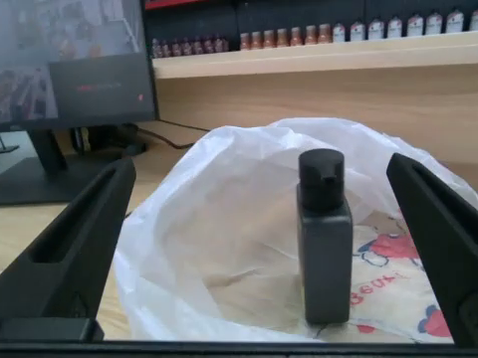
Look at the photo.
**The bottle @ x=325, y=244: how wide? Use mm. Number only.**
37

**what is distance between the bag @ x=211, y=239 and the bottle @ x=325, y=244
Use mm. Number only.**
120

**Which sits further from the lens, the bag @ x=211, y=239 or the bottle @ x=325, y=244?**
bag

